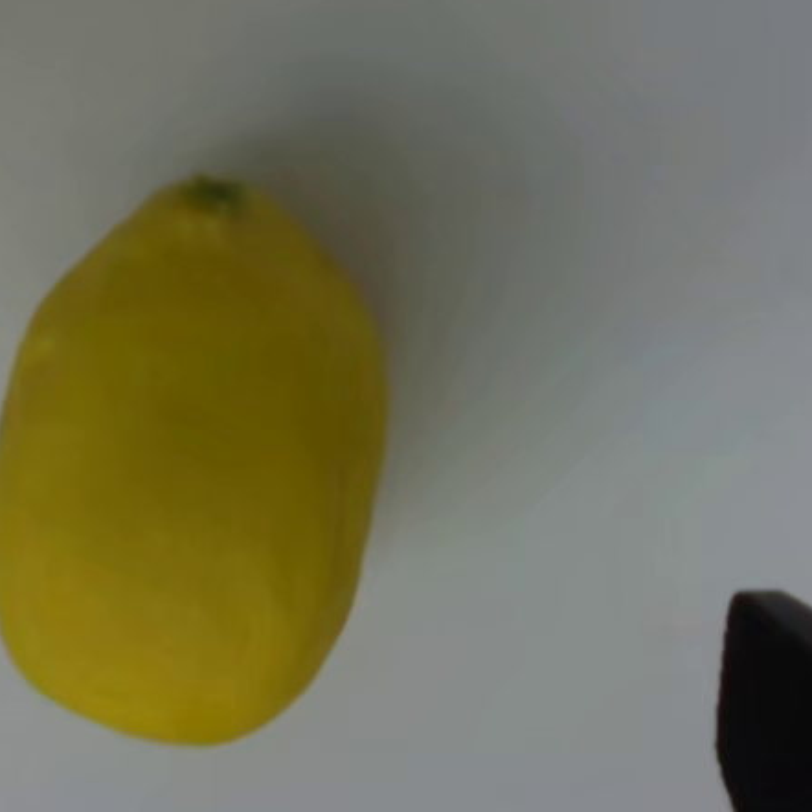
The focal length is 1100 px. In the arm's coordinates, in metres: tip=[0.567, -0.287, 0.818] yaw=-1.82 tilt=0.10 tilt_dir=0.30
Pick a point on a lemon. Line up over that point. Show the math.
Lemon: pixel (184, 473)
Spot straight below the gripper: (332, 535)
Offset right in the picture ≈ -0.019 m
Offset up in the picture ≈ 0.011 m
Picture right, in the arm's axes = (cos(yaw), sin(yaw)) = (cos(-1.82), sin(-1.82)) = (-0.247, -0.969)
Picture up, in the arm's axes = (-sin(yaw), cos(yaw)) = (0.969, -0.247)
Move = offset right × picture right + offset up × picture up = -0.019 × (-0.247, -0.969) + 0.011 × (0.969, -0.247) = (0.015, 0.016) m
Target = tip + move = (0.567, -0.287) + (0.015, 0.016) = (0.582, -0.271) m
Distance to move = √(0.015² + 0.016²) = 0.022 m
Lined up before the move (within 0.02 m)? 0.022 ≥ 0.02, so no
